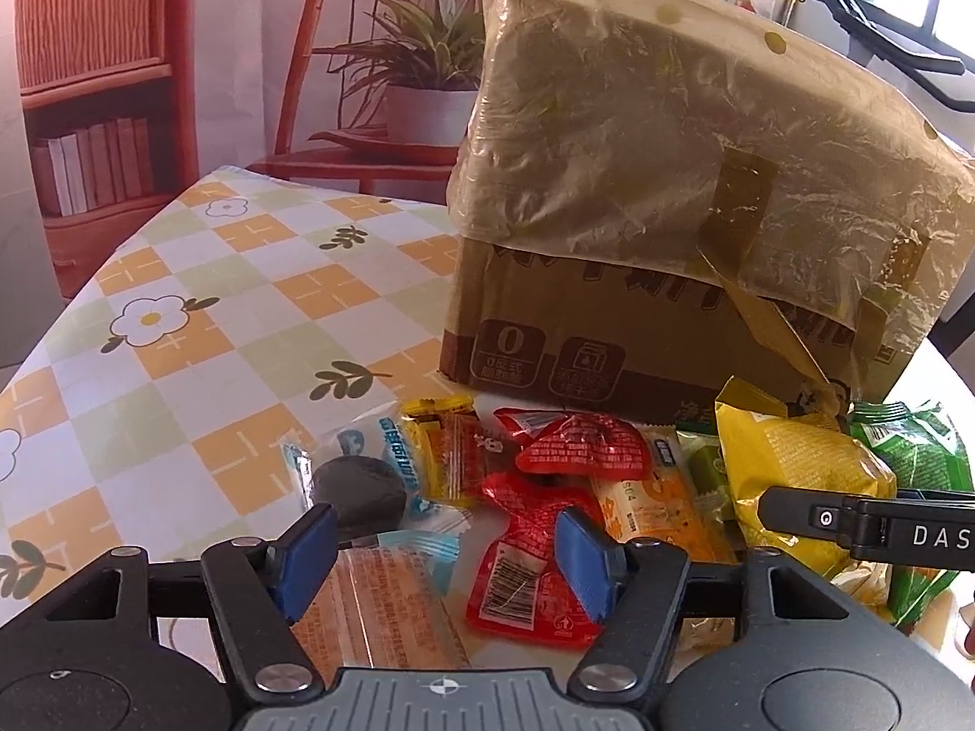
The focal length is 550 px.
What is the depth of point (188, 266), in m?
0.378
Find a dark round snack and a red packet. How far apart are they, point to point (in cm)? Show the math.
Dark round snack: at (363, 487), depth ≈ 22.4 cm
Red packet: at (522, 597), depth ≈ 22.3 cm
Gap in the image plane ≈ 8.3 cm
Depth gap = 22.4 − 22.3 = 0.1 cm
Straight-line distance = √(gap in the image plane² + depth gap²) = √(8.3² + 0.1²) = 8.3 cm
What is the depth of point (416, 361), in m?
0.329
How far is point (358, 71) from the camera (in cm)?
60.1
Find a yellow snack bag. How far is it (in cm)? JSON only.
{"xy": [768, 447], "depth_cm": 20.4}
